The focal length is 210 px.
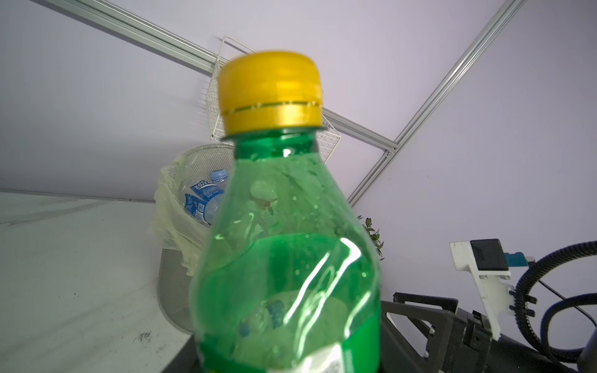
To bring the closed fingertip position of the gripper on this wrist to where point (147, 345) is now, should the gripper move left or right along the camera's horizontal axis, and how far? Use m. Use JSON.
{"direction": "left", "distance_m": 0.258}

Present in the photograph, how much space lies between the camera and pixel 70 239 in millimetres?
429

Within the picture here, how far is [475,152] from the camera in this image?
2.095 ft

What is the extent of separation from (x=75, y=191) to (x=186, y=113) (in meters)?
0.33

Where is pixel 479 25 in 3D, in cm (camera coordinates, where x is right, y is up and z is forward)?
(55.0, 43.4, 61.5)

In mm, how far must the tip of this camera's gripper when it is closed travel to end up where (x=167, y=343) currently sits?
436

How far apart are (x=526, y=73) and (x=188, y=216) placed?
34.70 inches

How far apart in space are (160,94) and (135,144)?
0.13 meters

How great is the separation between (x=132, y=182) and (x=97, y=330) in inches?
12.35

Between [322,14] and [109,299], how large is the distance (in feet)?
2.24

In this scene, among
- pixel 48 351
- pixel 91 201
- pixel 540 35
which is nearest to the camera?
pixel 48 351

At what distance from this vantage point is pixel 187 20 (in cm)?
38.3

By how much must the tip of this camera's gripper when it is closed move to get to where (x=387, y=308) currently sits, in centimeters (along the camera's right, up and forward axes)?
(10.9, -8.3, 14.6)

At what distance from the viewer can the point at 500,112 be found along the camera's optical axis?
603 millimetres

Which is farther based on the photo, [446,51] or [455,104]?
[455,104]

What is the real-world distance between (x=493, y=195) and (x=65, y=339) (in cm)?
98.7

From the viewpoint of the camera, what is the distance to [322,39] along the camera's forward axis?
1.585 feet

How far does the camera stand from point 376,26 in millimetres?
509

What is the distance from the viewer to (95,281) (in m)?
0.40

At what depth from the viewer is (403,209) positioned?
31.25 inches

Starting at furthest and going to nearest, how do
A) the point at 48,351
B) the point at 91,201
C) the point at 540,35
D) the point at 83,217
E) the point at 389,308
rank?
the point at 540,35
the point at 91,201
the point at 83,217
the point at 48,351
the point at 389,308

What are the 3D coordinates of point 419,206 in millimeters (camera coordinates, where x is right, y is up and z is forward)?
(452, -76, 747)

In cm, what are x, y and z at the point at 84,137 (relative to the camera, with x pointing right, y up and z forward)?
(-44.1, 9.1, 44.4)

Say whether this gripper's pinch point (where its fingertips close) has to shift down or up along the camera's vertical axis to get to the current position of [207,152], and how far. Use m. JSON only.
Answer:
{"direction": "up", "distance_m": 0.106}

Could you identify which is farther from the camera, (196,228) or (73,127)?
(73,127)

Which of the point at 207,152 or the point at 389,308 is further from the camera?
the point at 207,152

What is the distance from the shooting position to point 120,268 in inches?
17.16
